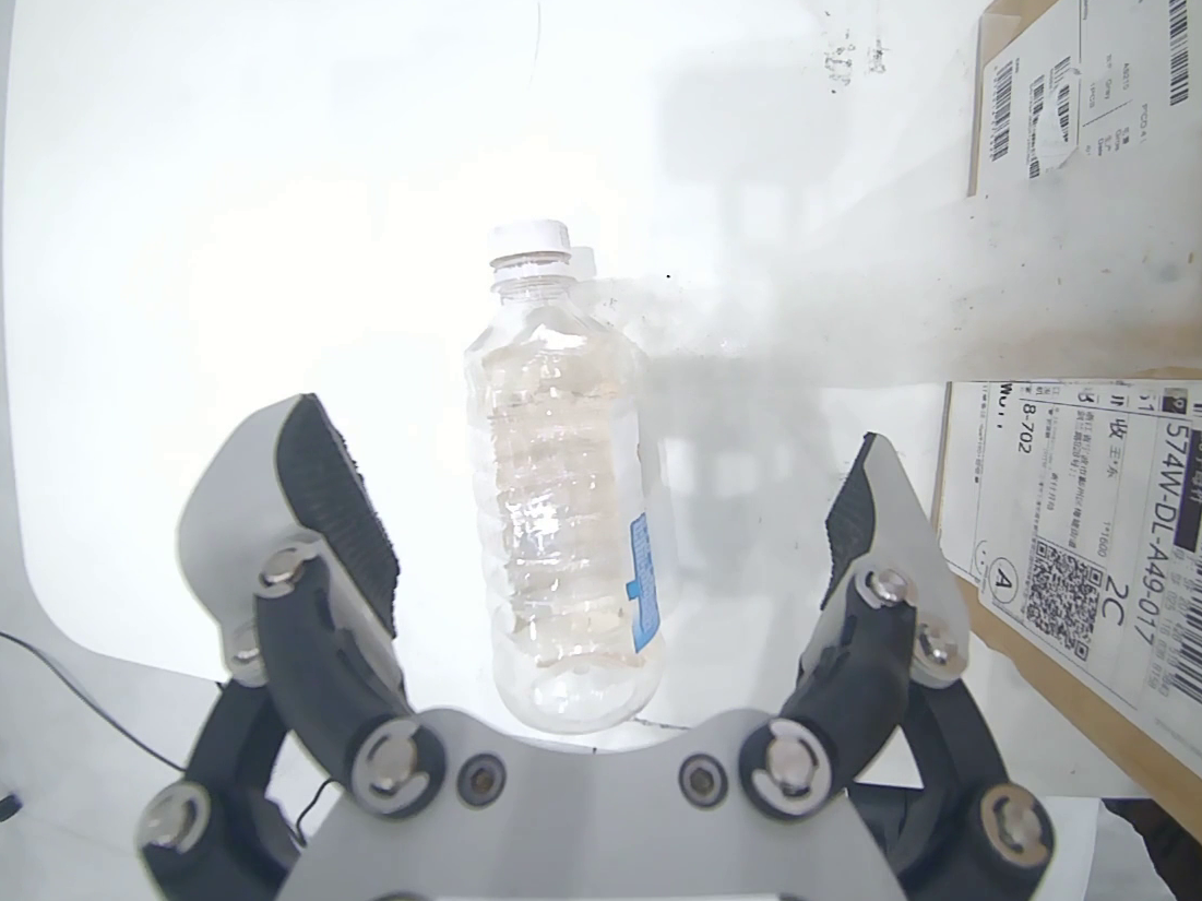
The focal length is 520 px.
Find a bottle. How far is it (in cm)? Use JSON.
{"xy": [552, 381], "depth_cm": 17.2}
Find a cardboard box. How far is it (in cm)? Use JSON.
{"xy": [1105, 52], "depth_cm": 12.3}
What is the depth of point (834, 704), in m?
0.070
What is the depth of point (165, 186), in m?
0.236
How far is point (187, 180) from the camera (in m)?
0.234
